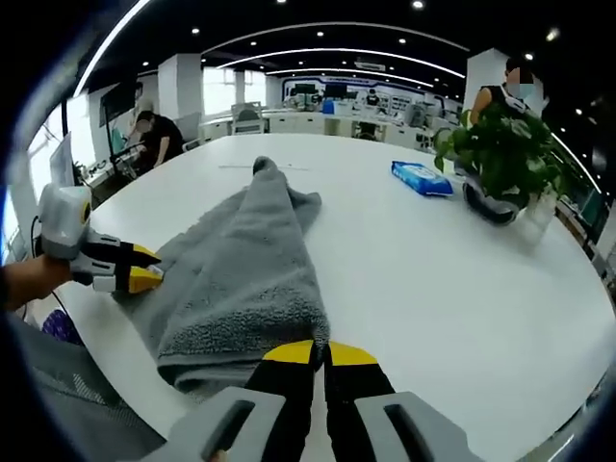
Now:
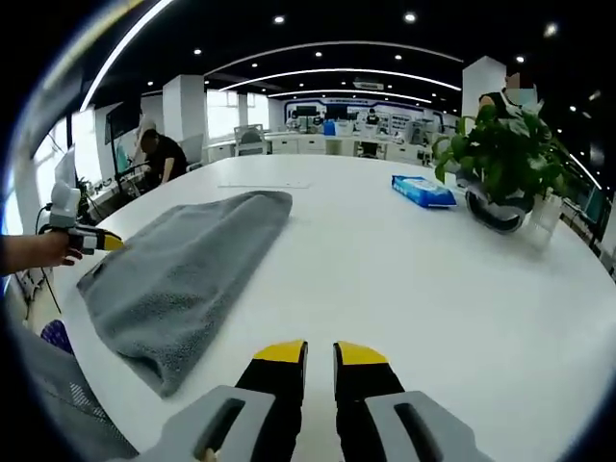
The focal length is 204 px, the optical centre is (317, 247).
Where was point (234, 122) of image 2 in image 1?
[231, 99]
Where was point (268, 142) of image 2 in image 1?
[265, 120]
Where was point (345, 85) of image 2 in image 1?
[345, 64]
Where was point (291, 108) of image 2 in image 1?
[289, 85]
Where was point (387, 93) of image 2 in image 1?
[388, 75]
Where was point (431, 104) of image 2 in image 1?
[433, 88]
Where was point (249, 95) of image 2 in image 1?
[247, 73]
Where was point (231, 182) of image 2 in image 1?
[229, 162]
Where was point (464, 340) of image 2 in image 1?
[453, 326]
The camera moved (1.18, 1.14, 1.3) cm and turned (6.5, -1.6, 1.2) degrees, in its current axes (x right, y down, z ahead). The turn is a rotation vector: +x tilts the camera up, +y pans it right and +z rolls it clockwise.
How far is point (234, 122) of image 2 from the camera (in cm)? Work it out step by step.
In image 1: (231, 99)
Lens distortion: too large to triangulate
Depth: about 487.6 cm
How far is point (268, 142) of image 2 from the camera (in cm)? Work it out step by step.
In image 1: (265, 120)
Lens distortion: too large to triangulate
Depth: about 255.7 cm
